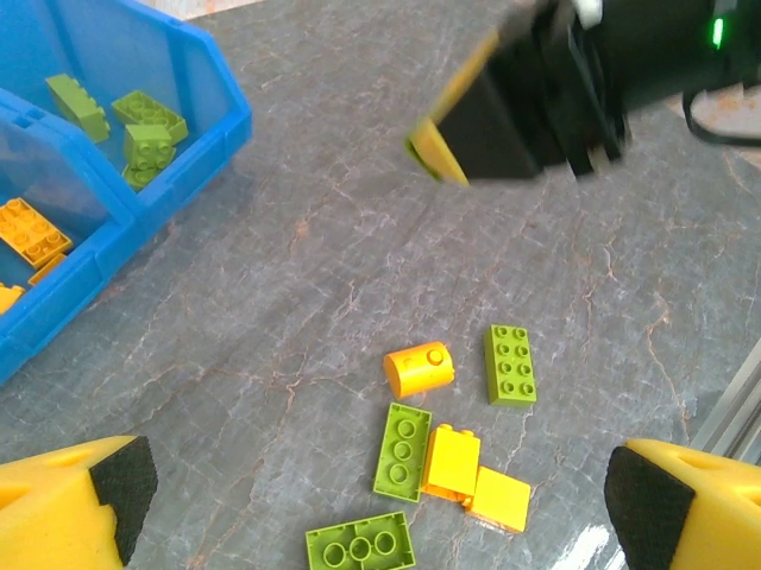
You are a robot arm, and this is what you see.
Prompt: What's the z-distance of the flat green brick from the camera? Give it in m.
Response: 0.370 m

Prompt: How long is it, the flat green brick? Give it in m.
Response: 0.064 m

Prompt: The flat green brick at pixel (510, 365) to the loose legos at pixel (403, 449), how far? Give it in m.
Response: 0.108 m

Prompt: I'm about to grab the flat green brick. How wide is it? Give it in m.
Response: 0.036 m

